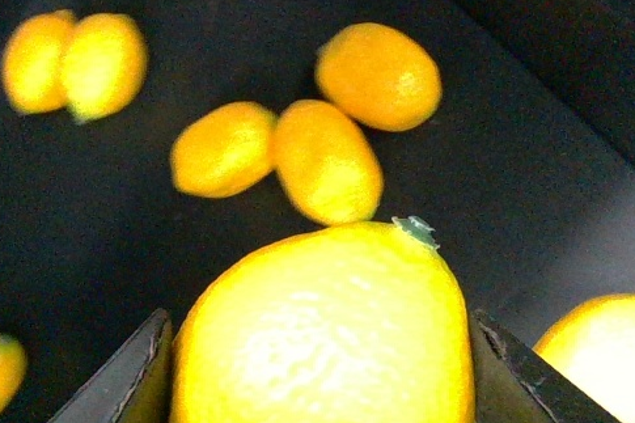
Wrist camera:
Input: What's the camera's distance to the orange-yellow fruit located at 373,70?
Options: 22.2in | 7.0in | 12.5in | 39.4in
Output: 12.5in
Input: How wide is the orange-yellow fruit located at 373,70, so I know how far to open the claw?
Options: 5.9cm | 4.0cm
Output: 5.9cm
